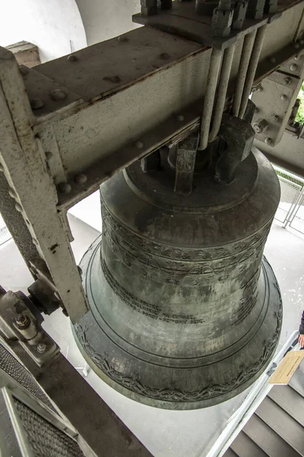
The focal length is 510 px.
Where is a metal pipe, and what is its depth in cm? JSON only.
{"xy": [210, 97], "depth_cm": 298.9}
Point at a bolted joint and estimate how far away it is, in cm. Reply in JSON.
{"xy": [222, 22], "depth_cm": 272.4}
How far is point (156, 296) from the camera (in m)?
3.726
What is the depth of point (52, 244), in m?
2.742
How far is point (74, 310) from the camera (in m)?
3.153
